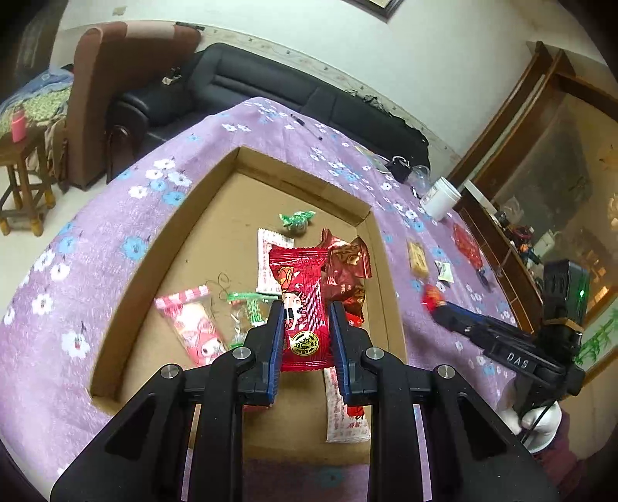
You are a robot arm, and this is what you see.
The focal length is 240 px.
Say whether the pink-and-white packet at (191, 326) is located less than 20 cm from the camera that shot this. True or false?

true

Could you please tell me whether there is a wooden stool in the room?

Yes, there is a wooden stool on the left.

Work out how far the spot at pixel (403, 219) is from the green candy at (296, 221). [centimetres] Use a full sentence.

The actual distance between the spot at pixel (403, 219) and the green candy at (296, 221) is close to 29.7 cm.

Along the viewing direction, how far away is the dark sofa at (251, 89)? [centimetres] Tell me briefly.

The dark sofa at (251, 89) sits 119.5 cm from the camera.

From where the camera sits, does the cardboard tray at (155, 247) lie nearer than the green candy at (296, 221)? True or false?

true

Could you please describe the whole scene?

A black gripper is holding a shiny red packet over a shallow cardboard box containing several wrapped snacks. The box sits on a table covered with a floral cloth, with a few more items lying beside it and another gripper device held by a gloved hand on the right. Behind the table are a black sofa, a brown seat and a small wooden stool.

